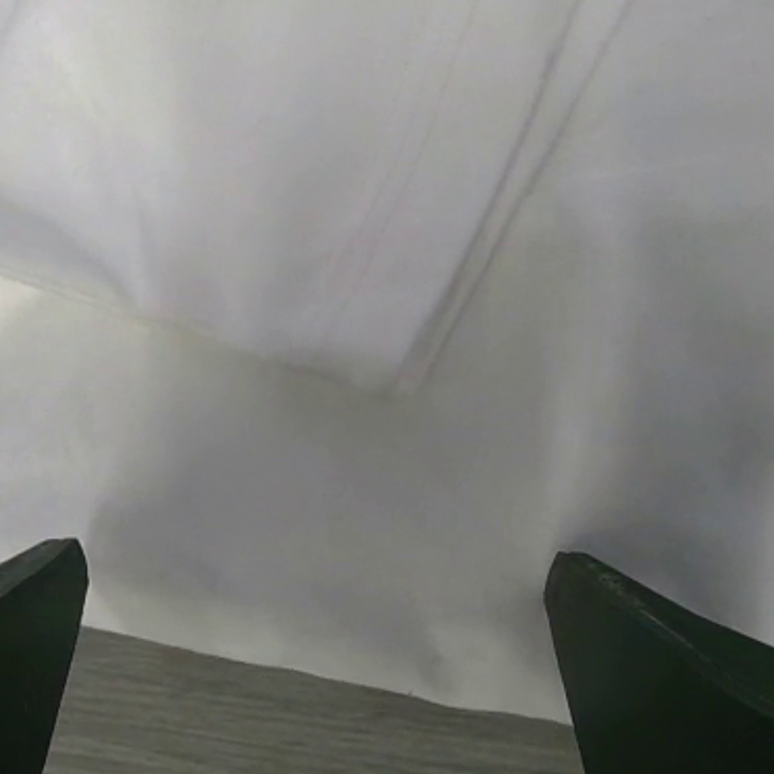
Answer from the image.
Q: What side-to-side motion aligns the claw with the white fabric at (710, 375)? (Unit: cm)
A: 6.6 to the right
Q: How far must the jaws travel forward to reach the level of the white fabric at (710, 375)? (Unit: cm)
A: 1.7
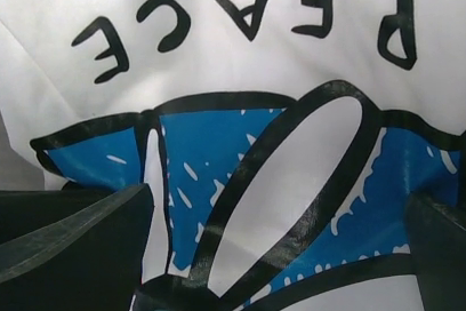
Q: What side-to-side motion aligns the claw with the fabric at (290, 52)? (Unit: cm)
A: 0.5 to the right
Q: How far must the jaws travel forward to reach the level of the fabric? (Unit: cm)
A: 3.8
